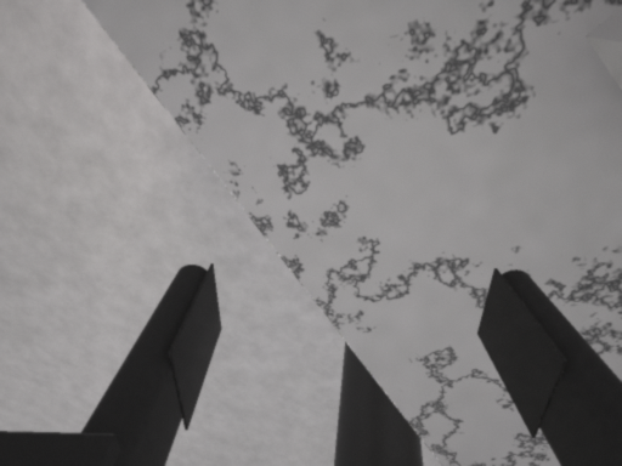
Could you estimate how far the point at 400,339 is from the camera?
a: 18.8in b: 10.0in
=> b
Who's closer to the camera, the point at 163,51 or the point at 13,134?
a: the point at 163,51 b: the point at 13,134
=> a
The point at 476,260 vs the point at 493,102: how much deeper into the scene is the first?
a: 1.7in b: 0.6in c: 1.2in d: 0.8in
=> a
Could you estimate how far the point at 137,120 is from the camera?
a: 38.5in b: 60.8in c: 24.4in d: 95.8in
=> a
Let me know the depth of the point at 547,136.
a: 3.7in b: 6.9in
=> b
What's the spatial distance between the point at 13,134 and the point at 163,51?
a: 45.6in b: 25.8in
=> a
